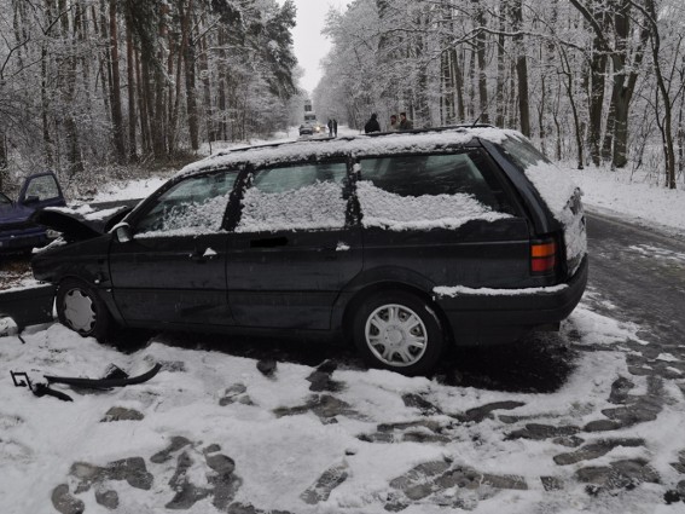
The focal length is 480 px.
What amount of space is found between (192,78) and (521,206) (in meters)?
29.0

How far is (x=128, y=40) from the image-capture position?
19.5 meters

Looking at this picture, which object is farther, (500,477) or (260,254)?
(260,254)

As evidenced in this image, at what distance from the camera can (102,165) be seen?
20.6 meters

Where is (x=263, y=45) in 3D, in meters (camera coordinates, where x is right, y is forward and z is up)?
(-7.10, 43.37, 19.07)

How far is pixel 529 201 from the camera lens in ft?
10.7

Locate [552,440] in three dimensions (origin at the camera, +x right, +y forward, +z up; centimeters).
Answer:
(121, 281, -106)

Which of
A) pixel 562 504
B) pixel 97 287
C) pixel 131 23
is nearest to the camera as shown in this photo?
pixel 562 504

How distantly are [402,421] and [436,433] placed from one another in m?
0.24

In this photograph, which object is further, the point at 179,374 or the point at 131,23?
the point at 131,23

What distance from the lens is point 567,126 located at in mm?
29849

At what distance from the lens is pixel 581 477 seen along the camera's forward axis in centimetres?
252

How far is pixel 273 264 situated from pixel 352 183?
0.88m

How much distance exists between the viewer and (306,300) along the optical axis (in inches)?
148

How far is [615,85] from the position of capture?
16.2 meters

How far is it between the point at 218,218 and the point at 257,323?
937mm

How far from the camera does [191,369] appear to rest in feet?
12.7

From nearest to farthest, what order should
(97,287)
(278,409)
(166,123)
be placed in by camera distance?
(278,409), (97,287), (166,123)

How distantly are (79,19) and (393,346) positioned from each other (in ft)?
78.8

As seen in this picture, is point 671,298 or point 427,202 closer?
point 427,202

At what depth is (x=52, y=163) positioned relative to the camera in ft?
57.0

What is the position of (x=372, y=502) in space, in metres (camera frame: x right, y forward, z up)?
(0.15, 2.43, -1.23)

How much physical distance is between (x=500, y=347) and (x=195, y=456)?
99.8 inches
